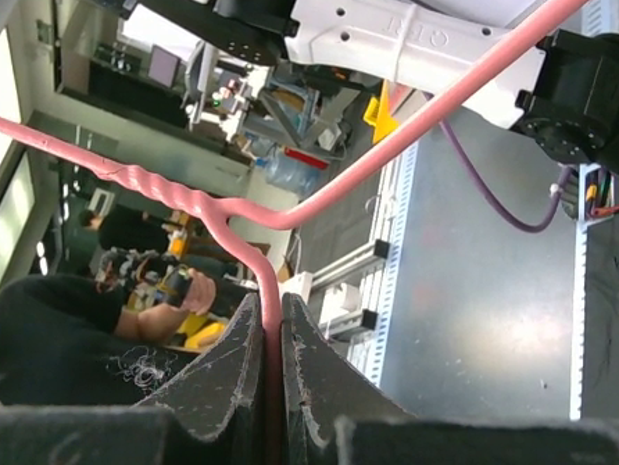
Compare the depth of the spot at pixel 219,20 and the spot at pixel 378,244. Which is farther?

The spot at pixel 378,244

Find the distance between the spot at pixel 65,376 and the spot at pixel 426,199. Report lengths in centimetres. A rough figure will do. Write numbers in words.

Sixty-three centimetres

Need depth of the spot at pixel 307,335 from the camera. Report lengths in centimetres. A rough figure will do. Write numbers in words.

Eleven centimetres

